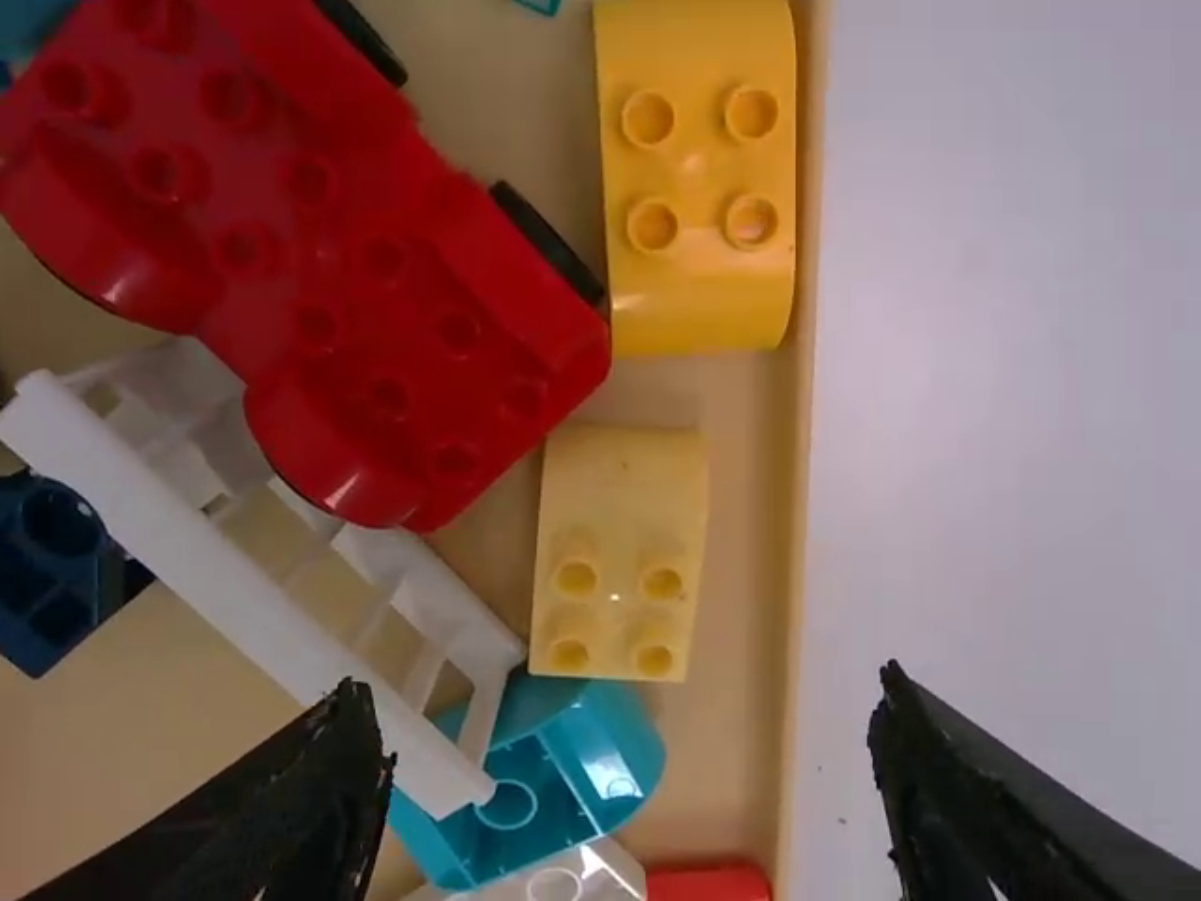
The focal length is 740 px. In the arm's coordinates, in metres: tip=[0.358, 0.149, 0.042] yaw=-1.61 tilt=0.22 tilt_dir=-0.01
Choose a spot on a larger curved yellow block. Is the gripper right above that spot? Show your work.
Larger curved yellow block: at (697, 173)
Spot straight below the gripper: (621, 576)
Error right in the picture: about 0.012 m
Error up in the picture: about 0.073 m
Picture right, in the arm's axes = (cos(yaw), sin(yaw)) = (cos(-1.61), sin(-1.61)) = (-0.039, -0.999)
Picture up, in the arm's axes = (-sin(yaw), cos(yaw)) = (0.999, -0.039)
Move = error right * picture right + error up * picture up = 0.012 * (-0.039, -0.999) + 0.073 * (0.999, -0.039) = (0.072, -0.015) m
New position = tip + move = (0.358, 0.149) + (0.072, -0.015) = (0.430, 0.134) m
Distance to move = sqrt(0.072^2 + (-0.015)^2) = 0.074 m
Lined up (within 0.02 m)? 0.074 >= 0.02, so no
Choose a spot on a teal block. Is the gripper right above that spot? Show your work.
Teal block: at (612, 751)
Spot straight below the gripper: (621, 576)
Error right in the picture: about -0.001 m
Error up in the picture: about -0.039 m
Picture right, in the arm's axes = (cos(yaw), sin(yaw)) = (cos(-1.61), sin(-1.61)) = (-0.039, -0.999)
Picture up, in the arm's axes = (-sin(yaw), cos(yaw)) = (0.999, -0.039)
Move = error right * picture right + error up * picture up = -0.001 * (-0.039, -0.999) + (-0.039) * (0.999, -0.039) = (-0.039, 0.003) m
New position = tip + move = (0.358, 0.149) + (-0.039, 0.003) = (0.319, 0.152) m
Distance to move = sqrt((-0.039)^2 + 0.003^2) = 0.039 m
Lined up (within 0.02 m)? 0.039 >= 0.02, so no
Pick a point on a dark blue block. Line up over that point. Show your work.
Dark blue block: at (51, 573)
Spot straight below the gripper: (621, 576)
Error right in the picture: about -0.097 m
Error up in the picture: about 0.008 m
Picture right, in the arm's axes = (cos(yaw), sin(yaw)) = (cos(-1.61), sin(-1.61)) = (-0.039, -0.999)
Picture up, in the arm's axes = (-sin(yaw), cos(yaw)) = (0.999, -0.039)
Move = error right * picture right + error up * picture up = -0.097 * (-0.039, -0.999) + 0.008 * (0.999, -0.039) = (0.012, 0.097) m
New position = tip + move = (0.358, 0.149) + (0.012, 0.097) = (0.370, 0.246) m
Distance to move = sqrt(0.012^2 + 0.097^2) = 0.098 m
Lined up before the move (within 0.02 m)? 0.098 >= 0.02, so no
